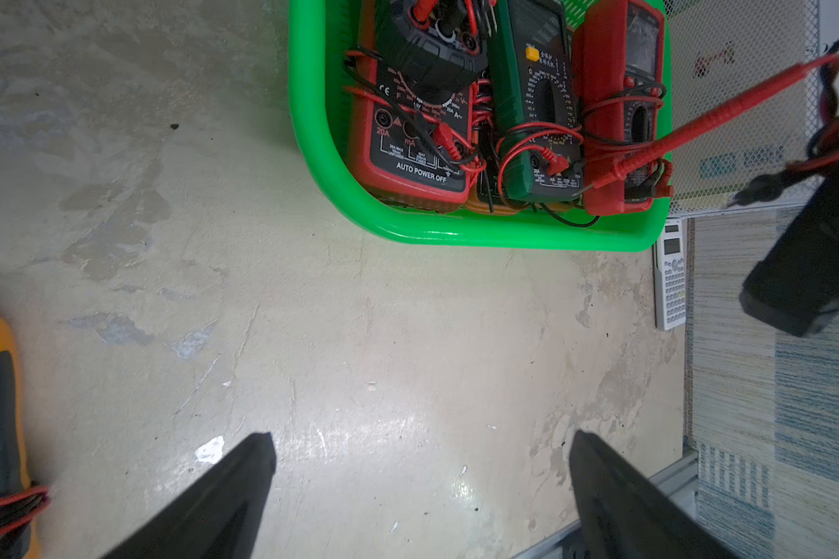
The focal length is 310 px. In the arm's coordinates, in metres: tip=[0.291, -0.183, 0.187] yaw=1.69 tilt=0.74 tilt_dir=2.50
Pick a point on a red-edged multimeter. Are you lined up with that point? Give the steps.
Red-edged multimeter: pixel (620, 36)
Going straight down, the gripper lands at: (306, 350)
Gap right in the image ~ 0.218 m
Gap up in the image ~ 0.236 m
Image right, in the arm's axes = (cos(yaw), sin(yaw)) = (cos(1.69), sin(1.69)) = (-0.119, 0.993)
Image up, in the arm's axes = (-sin(yaw), cos(yaw)) = (-0.993, -0.119)
Move = gap right * image right + gap up * image up = 0.218 * (-0.119, 0.993) + 0.236 * (-0.993, -0.119) = (-0.260, 0.188) m
Target = tip + move = (0.291, -0.183) + (-0.260, 0.188) = (0.031, 0.005) m
Distance to move = sqrt((-0.260)**2 + 0.188**2) = 0.321 m
Lined up (within 0.02 m)? 0.321 >= 0.02, so no
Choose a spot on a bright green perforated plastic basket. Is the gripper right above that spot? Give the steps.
Bright green perforated plastic basket: pixel (322, 20)
Going straight down, the gripper lands at: (306, 350)
Gap right in the image ~ -0.015 m (measured parallel to the ground, though from here the point appears right of the landing spot)
Gap up in the image ~ 0.165 m
Image right, in the arm's axes = (cos(yaw), sin(yaw)) = (cos(1.69), sin(1.69)) = (-0.119, 0.993)
Image up, in the arm's axes = (-sin(yaw), cos(yaw)) = (-0.993, -0.119)
Move = gap right * image right + gap up * image up = -0.015 * (-0.119, 0.993) + 0.165 * (-0.993, -0.119) = (-0.162, -0.035) m
Target = tip + move = (0.291, -0.183) + (-0.162, -0.035) = (0.129, -0.218) m
Distance to move = sqrt((-0.162)**2 + (-0.035)**2) = 0.166 m
Lined up (within 0.02 m)? 0.166 >= 0.02, so no
